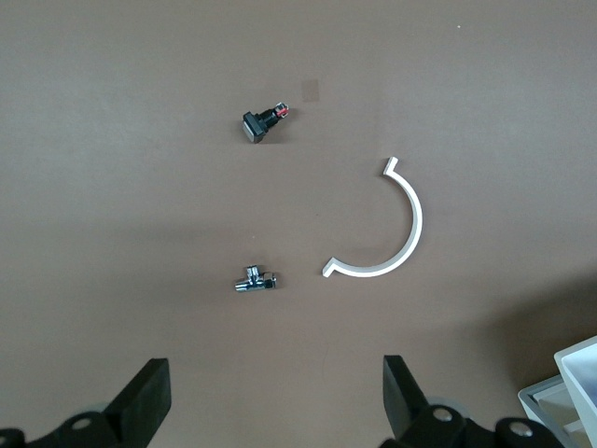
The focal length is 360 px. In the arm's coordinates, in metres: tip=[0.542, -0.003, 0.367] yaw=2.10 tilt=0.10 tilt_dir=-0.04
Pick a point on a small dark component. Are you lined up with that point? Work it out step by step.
Small dark component: at (256, 123)
Spot straight below the gripper: (307, 227)
Gap right in the image ≈ -0.063 m
Gap up in the image ≈ 0.144 m
Image right, in the arm's axes = (cos(yaw), sin(yaw)) = (cos(2.10), sin(2.10)) = (-0.505, 0.863)
Image up, in the arm's axes = (-sin(yaw), cos(yaw)) = (-0.863, -0.505)
Move = gap right * image right + gap up * image up = -0.063 * (-0.505, 0.863) + 0.144 * (-0.863, -0.505) = (-0.092, -0.127) m
Goal = tip + move = (0.542, -0.003) + (-0.092, -0.127) = (0.450, -0.130) m
Length of the move = sqrt((-0.092)^2 + (-0.127)^2) = 0.157 m
Lined up (within 0.02 m)? 0.157 >= 0.02, so no
